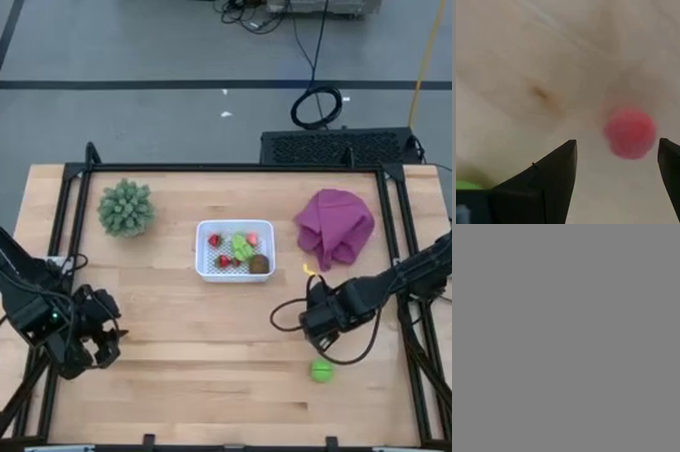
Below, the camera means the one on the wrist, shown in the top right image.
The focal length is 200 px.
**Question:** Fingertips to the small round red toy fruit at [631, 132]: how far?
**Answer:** ~35 mm

